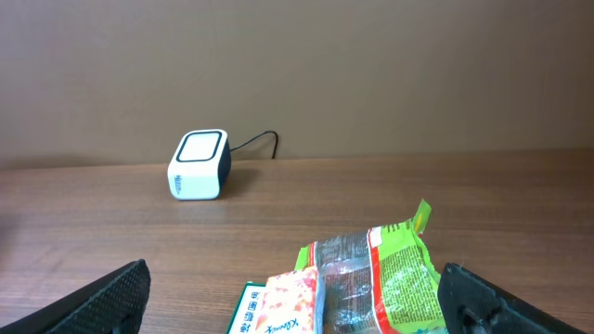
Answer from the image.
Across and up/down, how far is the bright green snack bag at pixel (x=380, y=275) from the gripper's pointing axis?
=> Right 2.9 inches, then down 4.8 inches.
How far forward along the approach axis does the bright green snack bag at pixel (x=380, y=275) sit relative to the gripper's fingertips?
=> 4.9 inches.
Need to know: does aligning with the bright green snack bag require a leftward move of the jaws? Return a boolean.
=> False
